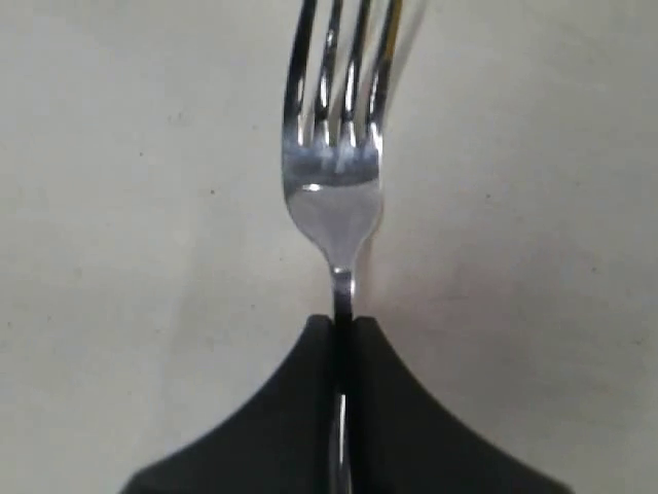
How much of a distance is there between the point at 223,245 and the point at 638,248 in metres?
0.109

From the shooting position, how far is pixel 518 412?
0.444 ft

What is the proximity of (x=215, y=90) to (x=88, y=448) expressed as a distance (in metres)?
0.116

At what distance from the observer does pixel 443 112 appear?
132 millimetres

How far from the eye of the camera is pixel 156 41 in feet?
0.470

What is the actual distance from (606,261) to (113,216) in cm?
13.5

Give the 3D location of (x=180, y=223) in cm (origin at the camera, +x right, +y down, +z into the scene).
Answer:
(-4.3, -0.1, 14.7)

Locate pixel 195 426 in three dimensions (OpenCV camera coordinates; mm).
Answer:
(-39, 59, 152)

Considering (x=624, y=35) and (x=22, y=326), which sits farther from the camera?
(x=22, y=326)

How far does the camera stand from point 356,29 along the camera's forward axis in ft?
0.432

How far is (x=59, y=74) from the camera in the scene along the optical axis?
5.88 inches

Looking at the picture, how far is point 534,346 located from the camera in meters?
0.133

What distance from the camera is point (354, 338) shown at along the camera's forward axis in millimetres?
103

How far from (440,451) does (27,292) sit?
0.142 meters

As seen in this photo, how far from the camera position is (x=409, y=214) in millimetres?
136

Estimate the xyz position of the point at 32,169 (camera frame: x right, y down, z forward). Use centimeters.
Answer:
(-8.9, -1.7, 15.4)

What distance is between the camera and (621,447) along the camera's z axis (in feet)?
0.433

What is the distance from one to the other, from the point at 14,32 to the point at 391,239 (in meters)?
0.126

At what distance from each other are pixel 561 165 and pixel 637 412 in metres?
0.066
